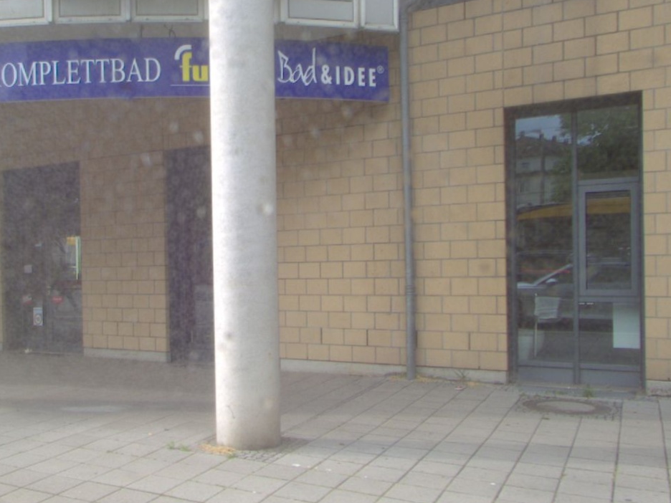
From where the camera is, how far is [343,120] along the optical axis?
8945mm

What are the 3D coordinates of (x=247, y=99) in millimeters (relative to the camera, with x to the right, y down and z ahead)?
(-653, -1076, 5200)

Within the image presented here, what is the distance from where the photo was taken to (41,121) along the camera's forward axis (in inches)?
425

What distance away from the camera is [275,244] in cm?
537

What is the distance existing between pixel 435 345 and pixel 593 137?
405cm

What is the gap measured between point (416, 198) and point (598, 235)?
1.96 metres

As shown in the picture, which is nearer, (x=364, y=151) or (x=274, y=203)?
(x=274, y=203)

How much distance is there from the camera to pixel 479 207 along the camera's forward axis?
833 cm

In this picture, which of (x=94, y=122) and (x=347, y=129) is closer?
(x=347, y=129)

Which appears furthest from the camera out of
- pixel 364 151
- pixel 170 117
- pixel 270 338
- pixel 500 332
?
pixel 170 117

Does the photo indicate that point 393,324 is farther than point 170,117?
No

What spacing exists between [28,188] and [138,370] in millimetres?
6164

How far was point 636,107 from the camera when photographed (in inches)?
340

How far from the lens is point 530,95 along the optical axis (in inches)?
321

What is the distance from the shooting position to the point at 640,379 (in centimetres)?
815

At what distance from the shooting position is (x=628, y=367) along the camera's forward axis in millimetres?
8182

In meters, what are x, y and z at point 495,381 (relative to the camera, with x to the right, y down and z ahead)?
(1.72, 1.39, 8.25)

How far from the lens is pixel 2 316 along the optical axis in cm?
1115

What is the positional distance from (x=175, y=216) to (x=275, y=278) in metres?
5.23

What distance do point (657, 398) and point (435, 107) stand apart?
3.73 metres

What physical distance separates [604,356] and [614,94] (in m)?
3.59

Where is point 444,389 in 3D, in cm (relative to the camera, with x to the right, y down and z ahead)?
(115, 146, 805)

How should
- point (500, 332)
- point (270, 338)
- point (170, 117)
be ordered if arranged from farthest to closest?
point (170, 117) > point (500, 332) > point (270, 338)
